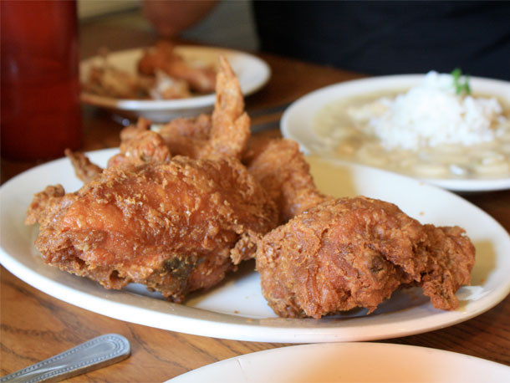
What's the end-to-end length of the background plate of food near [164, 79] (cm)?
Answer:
18.3 cm.
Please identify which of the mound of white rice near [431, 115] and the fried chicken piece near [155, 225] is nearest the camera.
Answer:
The fried chicken piece.
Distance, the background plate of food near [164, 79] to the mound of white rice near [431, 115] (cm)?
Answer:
26.4 cm.
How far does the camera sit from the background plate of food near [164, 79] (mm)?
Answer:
807 mm.
